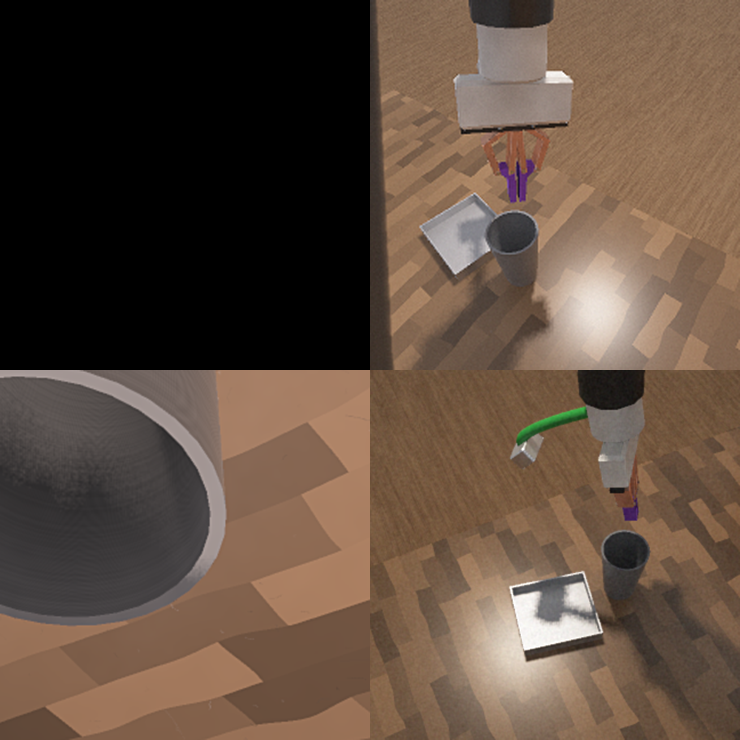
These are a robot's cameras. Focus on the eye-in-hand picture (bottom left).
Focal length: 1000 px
The cup located at (x=60, y=455) appears at a camera distance of 246 millimeters.
The cup located at (x=60, y=455) and the spot at pixel (x=322, y=567) are 138 millimeters apart.
Relative to the camera, the spot at pixel (x=288, y=700) sits at a depth of 414 millimeters.
From the camera, the spot at pixel (x=322, y=567) is more distant than the spot at pixel (x=254, y=379) by 56 millimeters.
The Euclidean distance from the spot at pixel (x=218, y=473) to the spot at pixel (x=288, y=700) measures 243 millimeters.
In the depth comparison of the spot at pixel (x=218, y=473) and the spot at pixel (x=72, y=668), the closer one is the spot at pixel (x=218, y=473).
Measured from the camera, the spot at pixel (x=87, y=542) is 230 millimeters away.
The distance from the spot at pixel (x=87, y=542) to the spot at pixel (x=254, y=379) is 95 millimeters.
